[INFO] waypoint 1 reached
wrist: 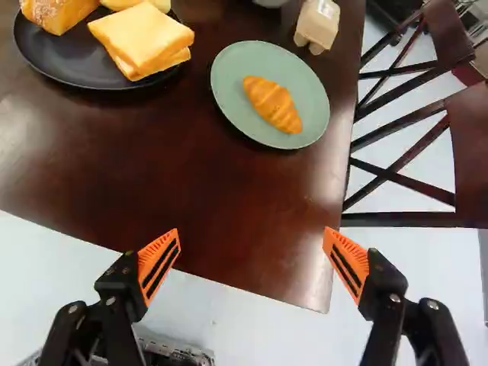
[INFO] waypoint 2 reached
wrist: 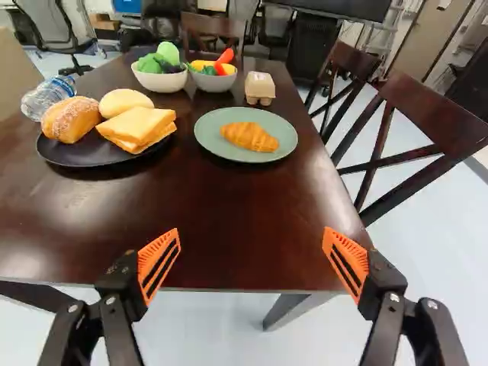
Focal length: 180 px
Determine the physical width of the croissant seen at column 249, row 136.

About 65 millimetres.

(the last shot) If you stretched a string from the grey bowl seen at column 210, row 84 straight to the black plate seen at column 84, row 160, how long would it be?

About 416 millimetres.

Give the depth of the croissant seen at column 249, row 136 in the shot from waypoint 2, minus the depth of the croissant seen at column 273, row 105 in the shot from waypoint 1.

76 millimetres.

